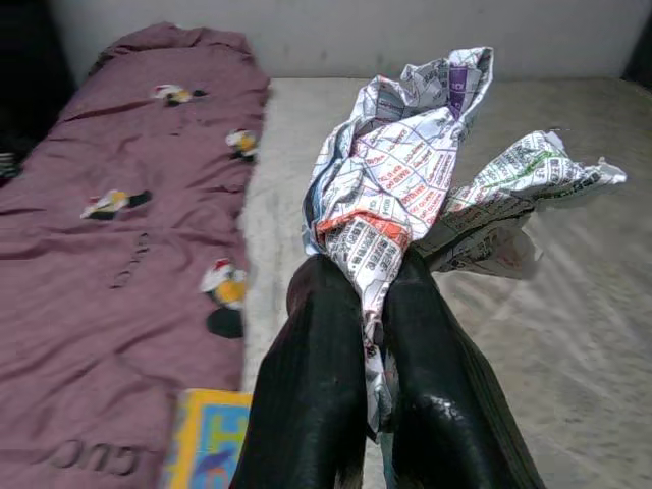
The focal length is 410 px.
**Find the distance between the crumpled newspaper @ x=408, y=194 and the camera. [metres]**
0.098 metres

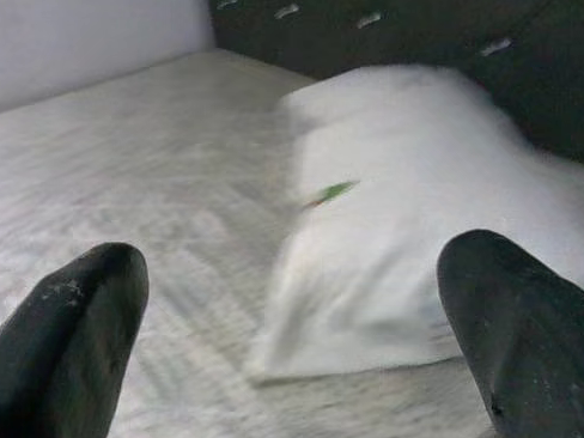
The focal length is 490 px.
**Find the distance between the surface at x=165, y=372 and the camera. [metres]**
0.516 metres

